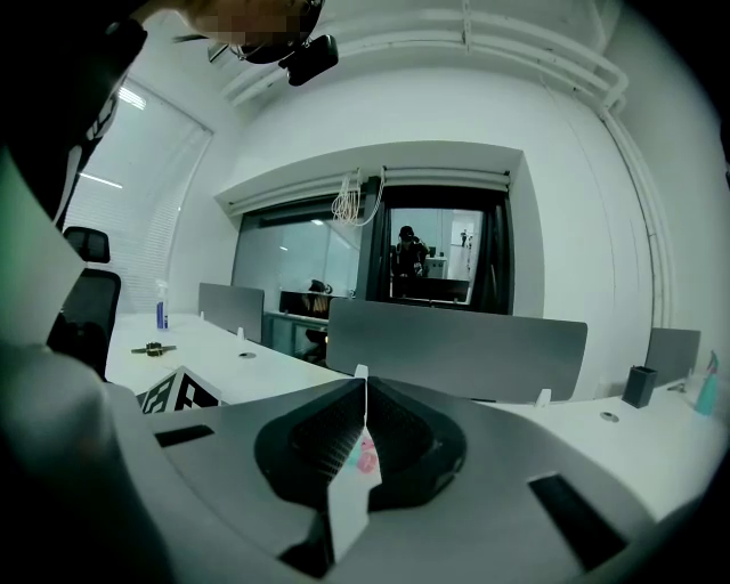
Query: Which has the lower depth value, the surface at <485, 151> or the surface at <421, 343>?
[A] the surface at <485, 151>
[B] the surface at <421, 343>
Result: B
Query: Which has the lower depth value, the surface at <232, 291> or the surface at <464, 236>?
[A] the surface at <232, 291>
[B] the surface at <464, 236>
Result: A
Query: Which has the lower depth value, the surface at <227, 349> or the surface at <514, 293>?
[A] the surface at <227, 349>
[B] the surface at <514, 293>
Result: A
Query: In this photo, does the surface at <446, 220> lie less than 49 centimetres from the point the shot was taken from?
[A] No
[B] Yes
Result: A
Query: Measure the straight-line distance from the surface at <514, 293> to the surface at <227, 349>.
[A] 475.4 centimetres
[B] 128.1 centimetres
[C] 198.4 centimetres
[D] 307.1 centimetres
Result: B
